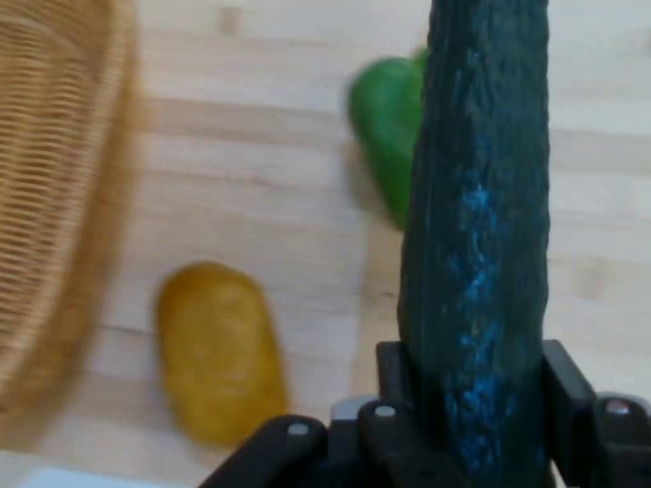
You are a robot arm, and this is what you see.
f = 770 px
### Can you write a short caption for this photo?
A black gripper holds a vegetable above a wooden surface, with more produce and a basket nearby.

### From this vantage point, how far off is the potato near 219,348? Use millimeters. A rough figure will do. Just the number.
342

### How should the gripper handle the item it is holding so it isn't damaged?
It should keep a firm but gentle grip, so the item neither slips nor gets bruised.

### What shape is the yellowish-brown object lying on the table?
It is a rounded, slightly elongated oval.

